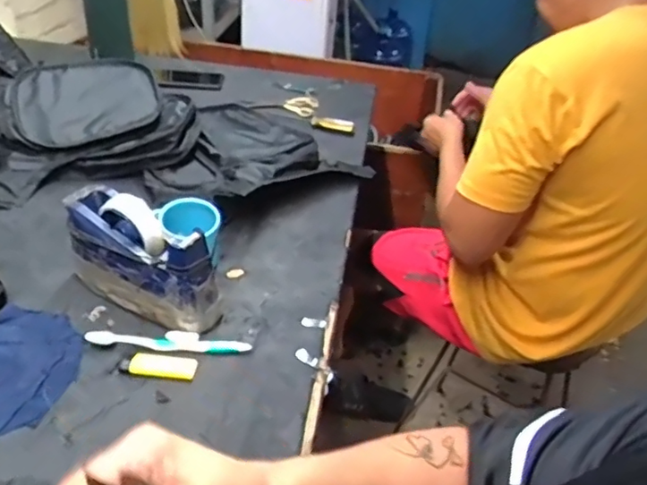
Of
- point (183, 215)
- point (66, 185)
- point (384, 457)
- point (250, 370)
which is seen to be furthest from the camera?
point (66, 185)

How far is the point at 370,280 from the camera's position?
1130 mm

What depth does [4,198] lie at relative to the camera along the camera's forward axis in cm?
84.9

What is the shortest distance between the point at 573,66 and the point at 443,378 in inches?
40.13

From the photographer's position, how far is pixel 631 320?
98.3cm

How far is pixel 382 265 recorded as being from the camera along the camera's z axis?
1082 mm

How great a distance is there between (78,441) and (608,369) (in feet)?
5.509

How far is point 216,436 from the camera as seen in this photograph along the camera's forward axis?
572 millimetres

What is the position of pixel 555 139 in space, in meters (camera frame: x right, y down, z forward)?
(0.306, -0.137, 0.760)

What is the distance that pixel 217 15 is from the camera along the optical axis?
95.18 inches

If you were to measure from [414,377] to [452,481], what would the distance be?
53.54 inches

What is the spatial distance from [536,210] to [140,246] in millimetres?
569

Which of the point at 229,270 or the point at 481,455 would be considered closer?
the point at 481,455

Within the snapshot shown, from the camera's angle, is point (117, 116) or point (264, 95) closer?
point (117, 116)

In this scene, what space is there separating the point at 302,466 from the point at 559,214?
640 millimetres

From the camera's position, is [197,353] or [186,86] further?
[186,86]

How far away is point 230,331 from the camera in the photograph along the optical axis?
0.673 m

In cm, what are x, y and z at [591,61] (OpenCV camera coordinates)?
(37.3, -25.3, 80.2)

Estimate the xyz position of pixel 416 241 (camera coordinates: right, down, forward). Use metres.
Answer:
(0.177, -0.003, 1.092)

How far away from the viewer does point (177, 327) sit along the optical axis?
2.169 feet

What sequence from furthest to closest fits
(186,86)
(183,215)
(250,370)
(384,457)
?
(186,86) > (183,215) > (250,370) > (384,457)

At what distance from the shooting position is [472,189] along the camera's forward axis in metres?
0.825

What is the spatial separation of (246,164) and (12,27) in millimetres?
1181
